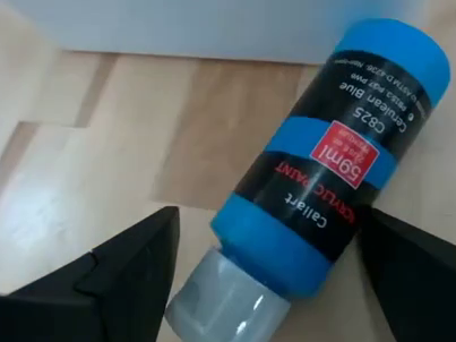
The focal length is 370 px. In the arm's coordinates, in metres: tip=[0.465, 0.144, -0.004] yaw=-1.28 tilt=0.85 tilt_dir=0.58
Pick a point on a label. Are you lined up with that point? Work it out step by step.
Label: at (346, 236)
Going straight down, the gripper lands at: (272, 221)
Gap right in the picture ≈ 0.021 m
Gap up in the picture ≈ -0.008 m
Picture right, in the arm's axes = (cos(yaw), sin(yaw)) = (cos(-1.28), sin(-1.28)) = (0.287, -0.958)
Picture up, in the arm's axes = (-sin(yaw), cos(yaw)) = (0.958, 0.287)
Move = gap right × picture right + gap up × picture up = 0.021 × (0.287, -0.958) + (-0.008) × (0.958, 0.287) = (-0.002, -0.022) m
Goal = tip + move = (0.465, 0.144) + (-0.002, -0.022) = (0.463, 0.122) m
Distance to move = √((-0.002)² + (-0.022)²) = 0.022 m
Lined up (within 0.02 m)? 0.022 ≥ 0.02, so no
